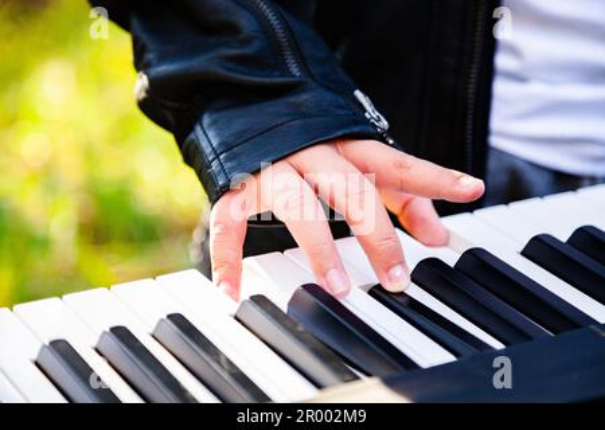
viewer distance to the white key at pixel column 365, row 312 (cm) = 76.3
the jacket zipper at pixel column 374, row 116 depth (cm) = 88.0
camera-to-black key at pixel column 475, row 303 distance (cm) = 77.2
direct distance the white key at pixel column 365, row 312–the jacket zipper at pixel column 374, row 116 (cm) = 15.0
the spot at column 381, row 245 camera distance (cm) = 78.7
the spot at column 383, row 23 distance from viewpoint (cm) = 100.3
